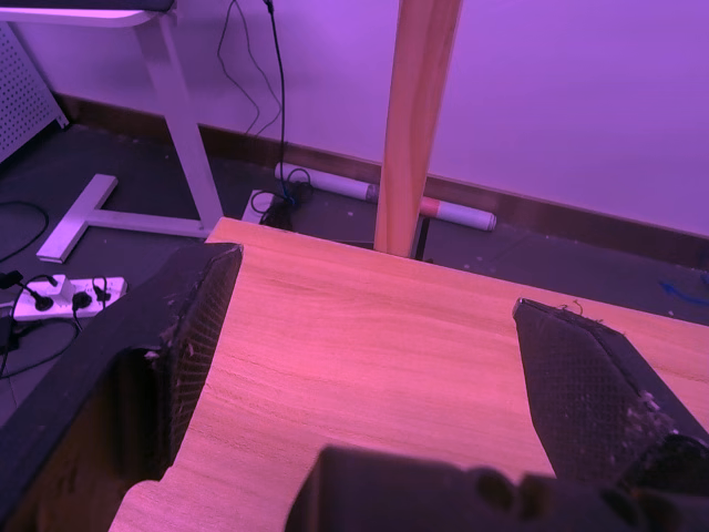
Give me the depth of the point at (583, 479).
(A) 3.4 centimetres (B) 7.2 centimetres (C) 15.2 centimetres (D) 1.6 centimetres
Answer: (B) 7.2 centimetres
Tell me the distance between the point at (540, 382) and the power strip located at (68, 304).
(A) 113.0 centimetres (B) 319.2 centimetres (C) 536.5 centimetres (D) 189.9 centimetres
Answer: (A) 113.0 centimetres
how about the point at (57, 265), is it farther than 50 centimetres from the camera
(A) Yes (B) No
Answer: (A) Yes
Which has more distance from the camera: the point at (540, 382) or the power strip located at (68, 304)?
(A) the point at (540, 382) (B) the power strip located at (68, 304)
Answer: (B) the power strip located at (68, 304)
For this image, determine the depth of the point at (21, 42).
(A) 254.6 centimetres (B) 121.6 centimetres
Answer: (B) 121.6 centimetres
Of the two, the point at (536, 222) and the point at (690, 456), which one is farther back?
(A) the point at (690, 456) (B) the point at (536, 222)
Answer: (B) the point at (536, 222)
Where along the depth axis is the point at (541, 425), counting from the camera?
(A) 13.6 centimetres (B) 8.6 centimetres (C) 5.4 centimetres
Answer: (B) 8.6 centimetres
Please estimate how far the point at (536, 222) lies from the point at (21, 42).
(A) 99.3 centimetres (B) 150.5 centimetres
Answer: (B) 150.5 centimetres
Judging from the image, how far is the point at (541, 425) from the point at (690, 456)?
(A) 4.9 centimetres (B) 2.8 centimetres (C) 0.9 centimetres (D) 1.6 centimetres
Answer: (B) 2.8 centimetres
